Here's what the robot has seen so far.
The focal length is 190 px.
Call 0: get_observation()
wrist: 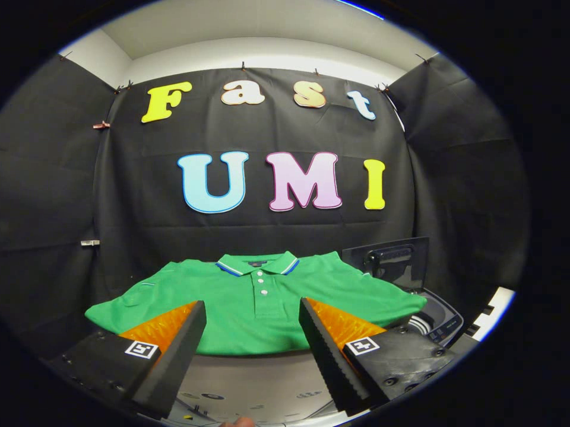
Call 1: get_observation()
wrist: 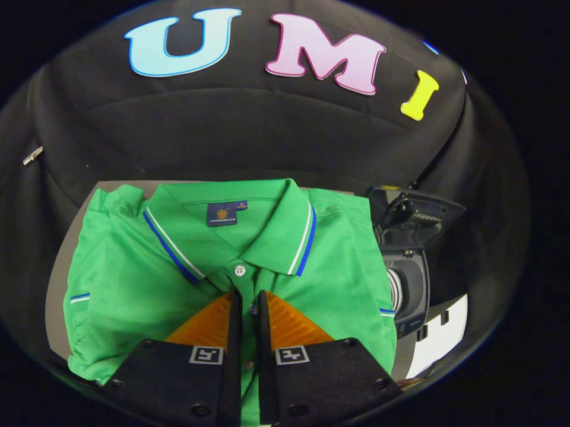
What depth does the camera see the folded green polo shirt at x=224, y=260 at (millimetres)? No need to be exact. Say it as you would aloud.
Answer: One hundred fifty-nine millimetres.
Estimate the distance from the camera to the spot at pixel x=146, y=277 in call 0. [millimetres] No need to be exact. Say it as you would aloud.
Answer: Six hundred eighty-nine millimetres.
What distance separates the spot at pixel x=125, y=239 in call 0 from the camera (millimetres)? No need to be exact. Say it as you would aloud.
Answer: Six hundred forty-nine millimetres.
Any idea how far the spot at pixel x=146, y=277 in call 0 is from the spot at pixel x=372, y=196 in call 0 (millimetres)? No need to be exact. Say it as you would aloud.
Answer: One thousand two hundred sixty-two millimetres.
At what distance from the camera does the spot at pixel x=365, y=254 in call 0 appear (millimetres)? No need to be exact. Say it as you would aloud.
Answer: Five hundred twenty-eight millimetres.
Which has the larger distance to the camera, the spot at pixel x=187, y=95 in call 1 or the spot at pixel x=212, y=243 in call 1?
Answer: The spot at pixel x=187, y=95 in call 1.
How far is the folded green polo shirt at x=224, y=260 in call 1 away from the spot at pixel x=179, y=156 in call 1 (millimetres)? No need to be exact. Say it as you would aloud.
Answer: Six hundred eight millimetres.
